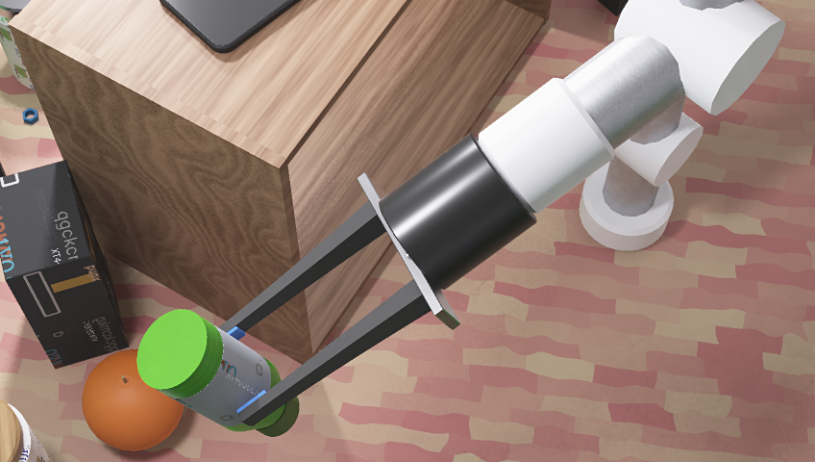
In the real scene, the bottle near 209,372 and point 433,459 are separated by 0.408 m, point to point.
Point 354,292 is more remote from the camera than the box near 58,266 by 0.162 m.
The 3D distance between the box near 58,266 and point 155,186 comes to 0.090 m.
Ranking point 16,8 and the bottle near 209,372 by depth, the farther comes out as point 16,8.
Seen from the camera, point 90,388 lies at a depth of 1.030 m.
